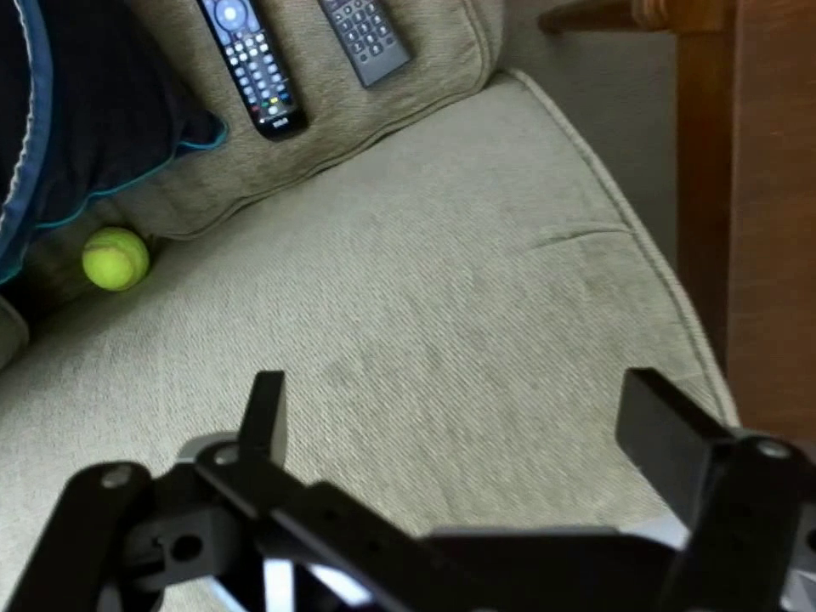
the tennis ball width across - 3 inches
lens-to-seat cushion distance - 23 inches
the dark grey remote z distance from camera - 21 inches
